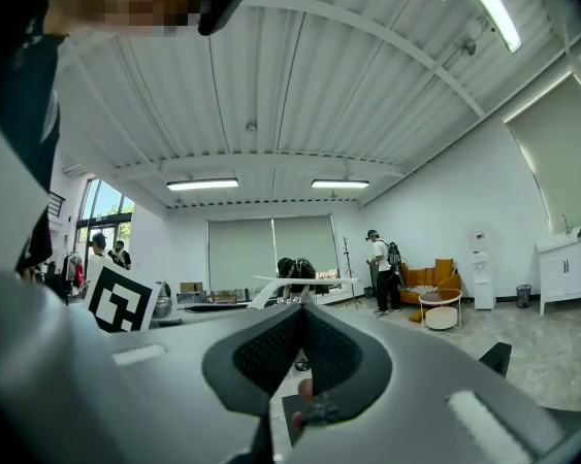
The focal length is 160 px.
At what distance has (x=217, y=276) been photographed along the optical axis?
3615 millimetres

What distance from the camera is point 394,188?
120.01 inches

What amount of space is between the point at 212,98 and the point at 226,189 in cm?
196.4

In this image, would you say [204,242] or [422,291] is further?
[204,242]

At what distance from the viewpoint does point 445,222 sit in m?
1.934

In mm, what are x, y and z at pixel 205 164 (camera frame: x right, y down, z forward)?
(-1207, -937, 1969)

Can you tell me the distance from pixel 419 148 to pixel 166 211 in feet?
18.766

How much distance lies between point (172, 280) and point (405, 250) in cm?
544.0

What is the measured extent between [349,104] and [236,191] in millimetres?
2605

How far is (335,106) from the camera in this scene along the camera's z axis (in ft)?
4.582

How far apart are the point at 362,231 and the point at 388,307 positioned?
229.8 cm

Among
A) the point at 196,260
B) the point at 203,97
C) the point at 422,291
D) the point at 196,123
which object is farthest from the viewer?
the point at 196,260

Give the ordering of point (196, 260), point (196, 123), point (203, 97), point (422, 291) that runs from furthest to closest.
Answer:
point (196, 260), point (422, 291), point (196, 123), point (203, 97)

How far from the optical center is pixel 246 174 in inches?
102.93

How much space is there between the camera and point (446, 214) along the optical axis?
1901 mm

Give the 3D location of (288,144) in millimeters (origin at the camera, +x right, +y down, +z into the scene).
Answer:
(-45, -1216, 1997)

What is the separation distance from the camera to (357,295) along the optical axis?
12.418 ft

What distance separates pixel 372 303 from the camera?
3008 millimetres

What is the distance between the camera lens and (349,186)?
257.9cm

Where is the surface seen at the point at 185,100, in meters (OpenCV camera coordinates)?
(-1.087, -1.289, 1.114)

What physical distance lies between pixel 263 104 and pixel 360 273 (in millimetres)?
4199

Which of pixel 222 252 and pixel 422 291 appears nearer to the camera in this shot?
pixel 422 291

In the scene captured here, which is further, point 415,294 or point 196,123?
point 415,294
